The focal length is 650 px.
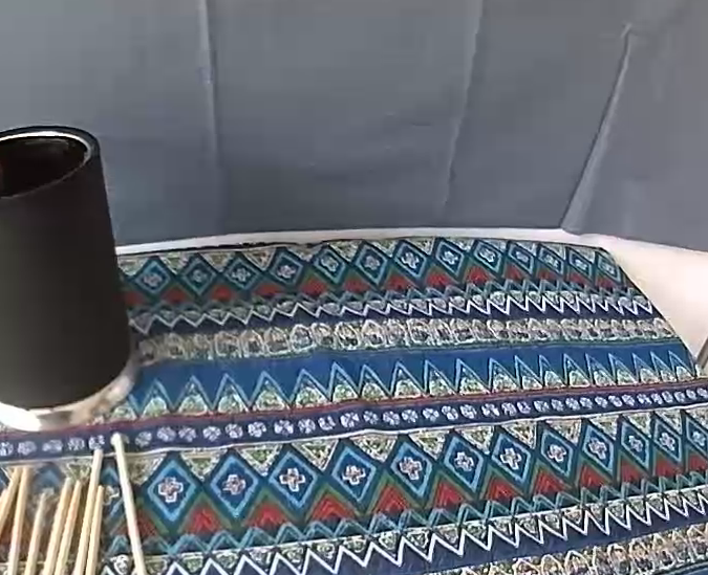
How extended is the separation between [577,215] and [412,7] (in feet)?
0.91

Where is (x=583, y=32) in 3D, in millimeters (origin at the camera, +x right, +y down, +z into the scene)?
(213, -230, 517)

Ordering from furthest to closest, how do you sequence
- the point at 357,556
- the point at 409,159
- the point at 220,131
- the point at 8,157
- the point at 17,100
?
1. the point at 409,159
2. the point at 220,131
3. the point at 17,100
4. the point at 8,157
5. the point at 357,556

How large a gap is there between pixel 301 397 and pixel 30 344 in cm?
17.9

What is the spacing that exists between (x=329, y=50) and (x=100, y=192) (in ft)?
0.74

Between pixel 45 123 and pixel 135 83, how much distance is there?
2.98 inches

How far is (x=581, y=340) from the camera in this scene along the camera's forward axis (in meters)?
0.53

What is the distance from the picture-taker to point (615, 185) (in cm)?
62.4

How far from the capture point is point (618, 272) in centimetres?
62.5

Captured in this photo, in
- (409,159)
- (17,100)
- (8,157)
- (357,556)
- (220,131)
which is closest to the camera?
(357,556)

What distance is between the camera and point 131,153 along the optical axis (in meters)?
0.48

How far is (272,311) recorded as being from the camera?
492 millimetres

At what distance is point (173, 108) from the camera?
47.2 centimetres

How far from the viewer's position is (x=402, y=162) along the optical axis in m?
0.56

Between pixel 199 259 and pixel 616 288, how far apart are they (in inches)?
15.51

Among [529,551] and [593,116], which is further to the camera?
[593,116]

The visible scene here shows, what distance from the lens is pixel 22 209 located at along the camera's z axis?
29.8 centimetres

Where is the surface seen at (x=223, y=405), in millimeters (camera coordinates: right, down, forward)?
(-84, 77, 410)

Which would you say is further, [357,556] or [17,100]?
[17,100]

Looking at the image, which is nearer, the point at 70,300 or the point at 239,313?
the point at 70,300

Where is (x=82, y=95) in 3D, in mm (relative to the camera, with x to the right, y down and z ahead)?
(-190, -153, 443)

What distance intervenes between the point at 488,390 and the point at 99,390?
271 mm

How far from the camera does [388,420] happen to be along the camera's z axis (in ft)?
1.38
